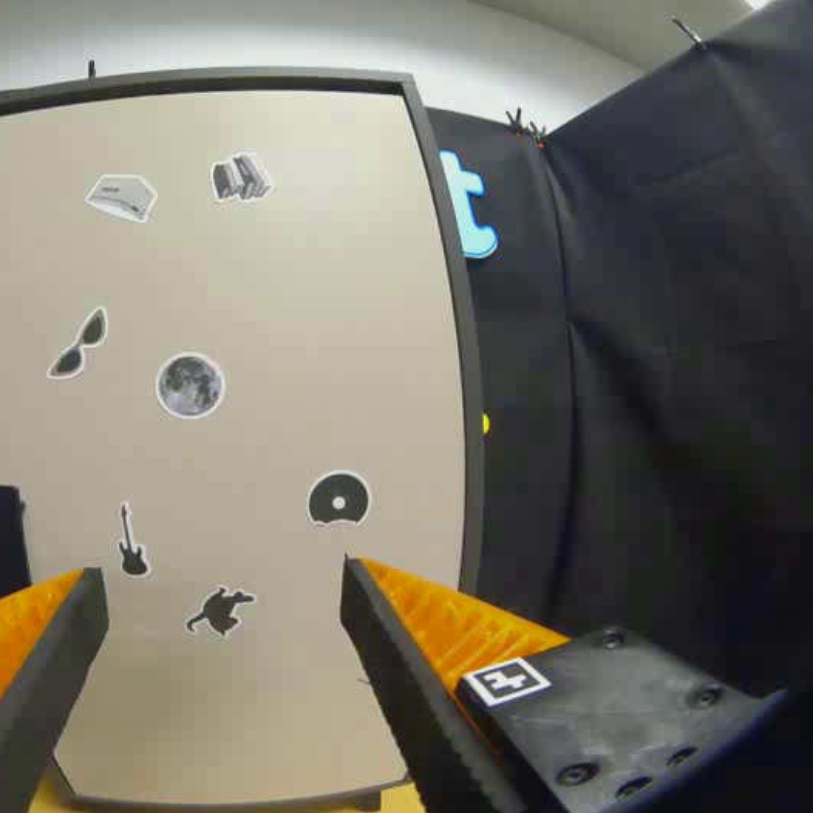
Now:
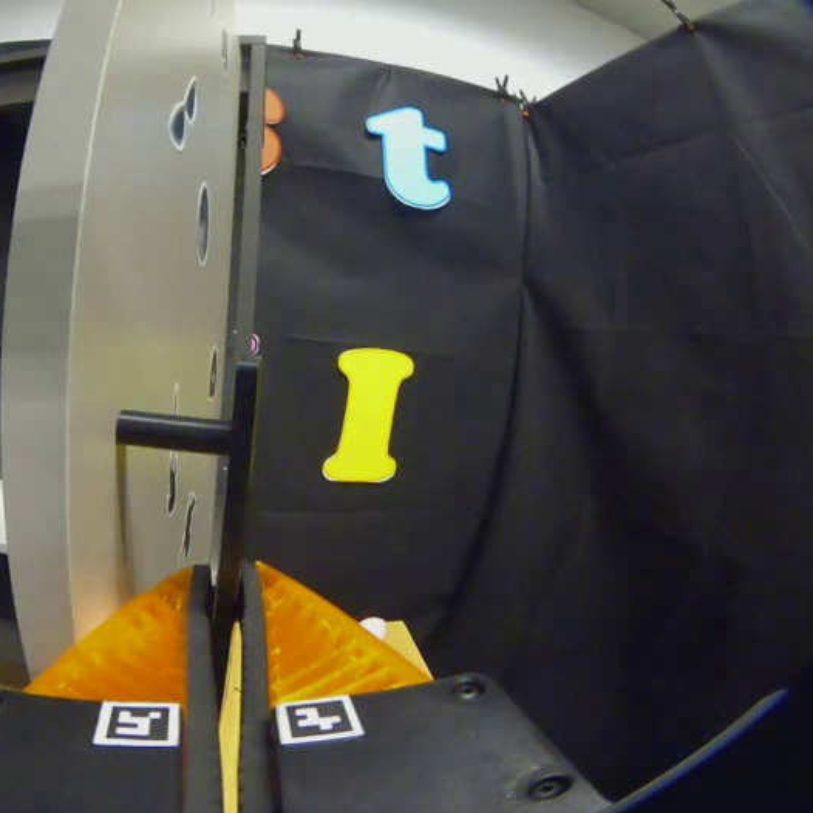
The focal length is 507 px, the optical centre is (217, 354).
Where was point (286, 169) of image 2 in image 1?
hidden
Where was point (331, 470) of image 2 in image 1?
hidden
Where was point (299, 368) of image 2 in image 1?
hidden
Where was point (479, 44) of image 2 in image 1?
[474, 77]
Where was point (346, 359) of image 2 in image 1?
hidden
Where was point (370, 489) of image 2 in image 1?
hidden
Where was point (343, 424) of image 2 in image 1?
hidden
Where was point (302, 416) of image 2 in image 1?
hidden
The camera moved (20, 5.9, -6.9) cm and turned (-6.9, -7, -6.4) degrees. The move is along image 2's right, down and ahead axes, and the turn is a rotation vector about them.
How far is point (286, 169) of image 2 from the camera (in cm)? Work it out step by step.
Match in image 1: hidden, so can't triangulate
Depth ≈ 91.9 cm
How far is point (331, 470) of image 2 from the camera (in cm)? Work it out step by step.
Match in image 1: hidden, so can't triangulate
Depth ≈ 96.8 cm
